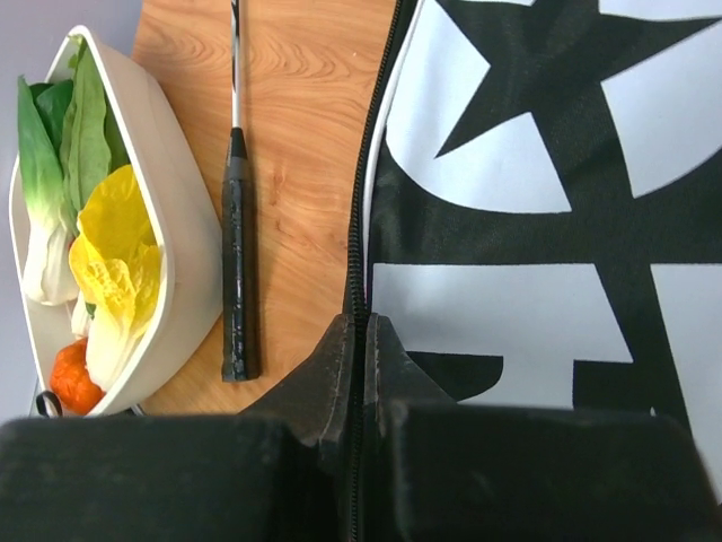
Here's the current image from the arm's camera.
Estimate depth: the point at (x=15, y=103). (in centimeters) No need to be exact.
That's 55 centimeters.
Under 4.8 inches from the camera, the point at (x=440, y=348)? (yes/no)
No.
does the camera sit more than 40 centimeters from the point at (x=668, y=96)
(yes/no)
No.
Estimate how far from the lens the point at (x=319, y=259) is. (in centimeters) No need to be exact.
About 36 centimeters.
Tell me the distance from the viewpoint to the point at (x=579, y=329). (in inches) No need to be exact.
Roughly 6 inches.
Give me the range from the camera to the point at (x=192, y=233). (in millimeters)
Looks like 381 millimeters.
